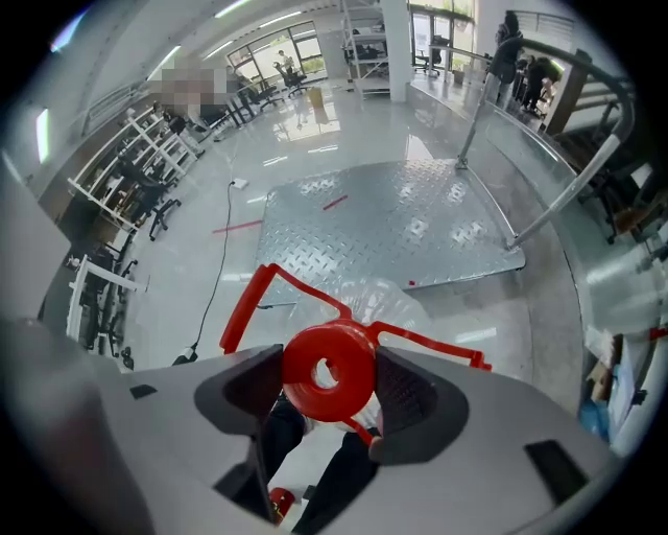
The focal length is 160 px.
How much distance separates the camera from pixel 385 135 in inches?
43.57

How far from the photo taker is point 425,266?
0.470m

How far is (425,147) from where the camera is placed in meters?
0.954

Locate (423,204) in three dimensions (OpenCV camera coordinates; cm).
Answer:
(36.2, -25.8, 54.8)

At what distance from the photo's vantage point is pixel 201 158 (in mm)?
2153

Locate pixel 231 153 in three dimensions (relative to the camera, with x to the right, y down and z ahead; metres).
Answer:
(-1.429, -1.656, 1.717)

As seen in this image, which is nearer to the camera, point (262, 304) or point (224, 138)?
point (262, 304)

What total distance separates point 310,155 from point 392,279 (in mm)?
1266

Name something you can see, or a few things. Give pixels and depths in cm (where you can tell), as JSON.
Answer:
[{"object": "red cap", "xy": [327, 370]}, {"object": "cart deck", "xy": [387, 225], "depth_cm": 54.6}]

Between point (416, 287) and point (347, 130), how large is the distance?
1.649 metres

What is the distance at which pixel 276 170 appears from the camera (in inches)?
45.99

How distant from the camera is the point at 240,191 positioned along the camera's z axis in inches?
46.03

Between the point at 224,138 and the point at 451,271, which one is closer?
the point at 451,271

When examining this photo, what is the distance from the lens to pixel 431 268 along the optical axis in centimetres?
46.4

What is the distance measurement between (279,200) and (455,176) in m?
0.866

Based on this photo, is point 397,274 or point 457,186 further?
point 457,186

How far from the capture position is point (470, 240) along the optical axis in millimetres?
462

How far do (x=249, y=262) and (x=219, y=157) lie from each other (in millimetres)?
2292
